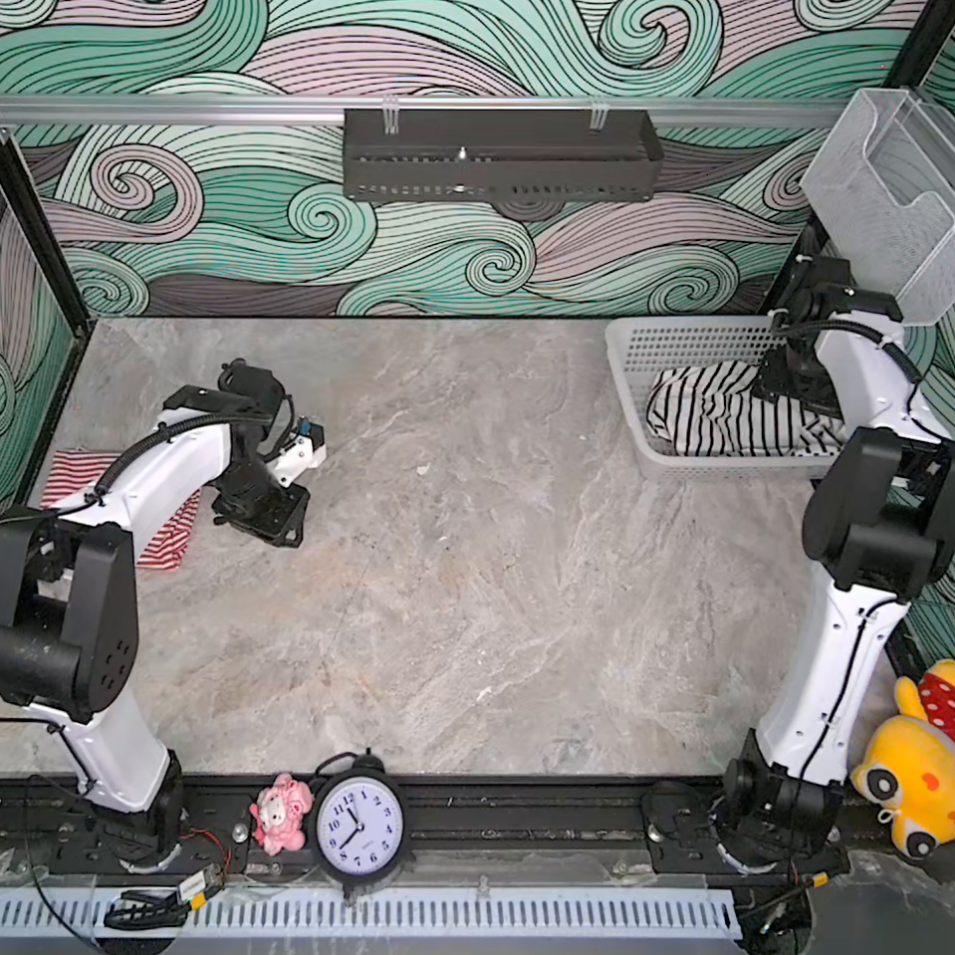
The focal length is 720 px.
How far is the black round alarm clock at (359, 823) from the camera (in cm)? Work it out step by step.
Edges: (309, 823), (409, 823)
Real size ≈ 10.1 cm
Size in the image = 409 - 309 = 100 px
Depth = focal length · real size / size in the image = 720 · 10.1 / 100 = 72.7 cm
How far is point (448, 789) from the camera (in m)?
0.78
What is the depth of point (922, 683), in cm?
81.4
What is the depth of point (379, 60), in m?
0.94
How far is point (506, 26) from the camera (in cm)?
90.0
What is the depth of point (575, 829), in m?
0.76
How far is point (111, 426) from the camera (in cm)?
108.6
